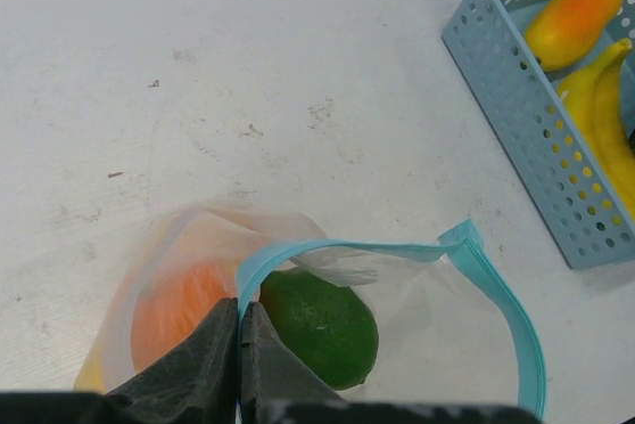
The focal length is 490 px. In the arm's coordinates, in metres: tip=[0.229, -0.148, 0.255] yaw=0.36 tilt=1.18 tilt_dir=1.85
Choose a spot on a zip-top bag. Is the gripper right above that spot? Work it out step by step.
Zip-top bag: at (434, 316)
Where the gripper would land: (200, 364)
Gap right in the image ≈ 0.197 m
Gap up in the image ≈ 0.042 m
Image right, in the arm's axes = (cos(yaw), sin(yaw)) = (cos(0.36), sin(0.36)) = (0.936, 0.352)
Image up, in the arm's axes = (-sin(yaw), cos(yaw)) = (-0.352, 0.936)
Move = gap right * image right + gap up * image up = 0.197 * (0.936, 0.352) + 0.042 * (-0.352, 0.936) = (0.170, 0.109) m
Target = tip + move = (0.229, -0.148) + (0.170, 0.109) = (0.399, -0.039) m
Distance to move = sqrt(0.170^2 + 0.109^2) = 0.202 m
Lined up (within 0.02 m)? 0.202 >= 0.02, so no
